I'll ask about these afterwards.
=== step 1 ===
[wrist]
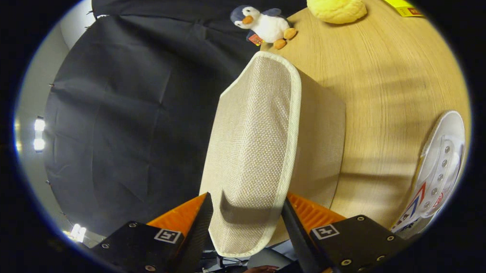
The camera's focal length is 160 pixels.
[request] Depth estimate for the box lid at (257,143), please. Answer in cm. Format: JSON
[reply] {"answer_cm": 12.2}
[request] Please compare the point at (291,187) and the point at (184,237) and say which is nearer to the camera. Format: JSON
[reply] {"answer": "point at (184,237)"}
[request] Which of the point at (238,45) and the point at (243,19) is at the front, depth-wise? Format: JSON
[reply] {"answer": "point at (243,19)"}
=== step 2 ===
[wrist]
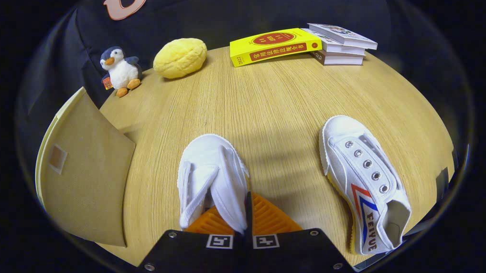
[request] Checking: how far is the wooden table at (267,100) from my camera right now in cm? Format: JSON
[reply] {"answer_cm": 28.8}
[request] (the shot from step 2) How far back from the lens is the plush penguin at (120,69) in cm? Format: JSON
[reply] {"answer_cm": 36.7}
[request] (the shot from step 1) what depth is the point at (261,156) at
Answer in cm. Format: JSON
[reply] {"answer_cm": 12.1}
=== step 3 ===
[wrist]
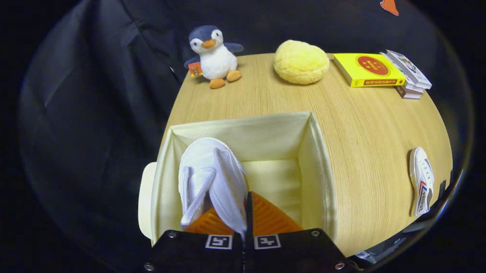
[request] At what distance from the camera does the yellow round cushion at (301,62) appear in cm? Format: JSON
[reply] {"answer_cm": 33.4}
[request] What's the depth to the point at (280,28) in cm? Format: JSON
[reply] {"answer_cm": 47.2}
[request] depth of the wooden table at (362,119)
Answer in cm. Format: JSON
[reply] {"answer_cm": 32.7}
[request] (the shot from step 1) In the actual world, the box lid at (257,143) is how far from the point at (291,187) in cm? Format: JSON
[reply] {"answer_cm": 7.8}
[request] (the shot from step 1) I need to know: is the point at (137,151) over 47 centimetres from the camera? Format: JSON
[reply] {"answer": true}
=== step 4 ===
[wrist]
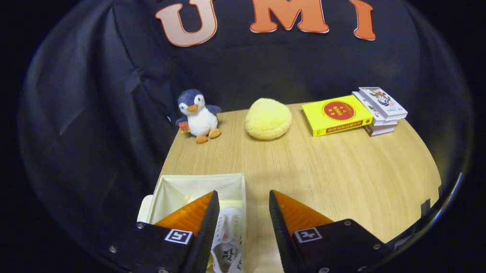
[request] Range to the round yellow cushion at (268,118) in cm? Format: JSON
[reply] {"answer_cm": 48.8}
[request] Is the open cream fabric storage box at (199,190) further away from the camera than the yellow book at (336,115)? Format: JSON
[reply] {"answer": false}
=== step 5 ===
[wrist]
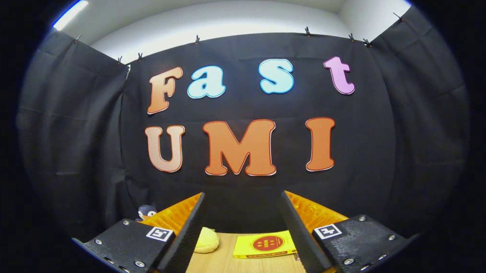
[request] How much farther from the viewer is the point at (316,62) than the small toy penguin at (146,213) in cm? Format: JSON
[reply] {"answer_cm": 22.7}
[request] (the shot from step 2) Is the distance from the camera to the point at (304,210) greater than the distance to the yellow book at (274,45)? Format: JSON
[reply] {"answer": false}
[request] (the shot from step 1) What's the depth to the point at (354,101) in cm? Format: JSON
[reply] {"answer_cm": 22.8}
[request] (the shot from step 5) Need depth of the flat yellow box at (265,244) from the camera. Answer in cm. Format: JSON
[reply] {"answer_cm": 48.2}
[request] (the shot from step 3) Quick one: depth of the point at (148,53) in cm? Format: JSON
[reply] {"answer_cm": 57.5}
